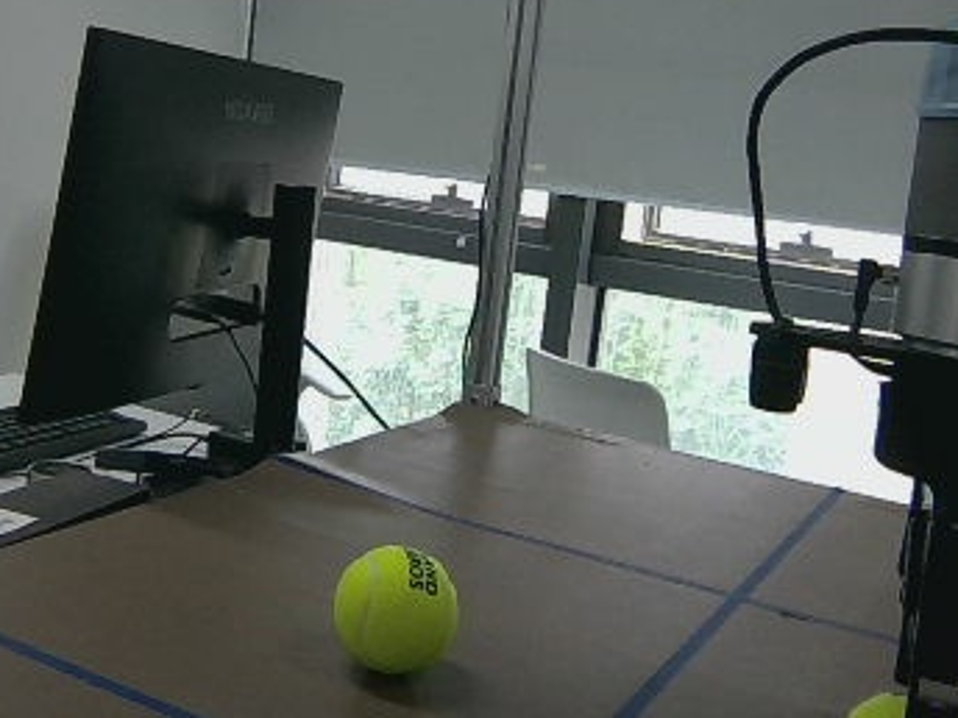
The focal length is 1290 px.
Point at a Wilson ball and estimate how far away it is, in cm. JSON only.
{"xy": [396, 613], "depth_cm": 68.6}
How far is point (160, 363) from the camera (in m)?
1.162
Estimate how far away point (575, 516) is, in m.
1.047
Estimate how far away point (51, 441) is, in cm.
136.8
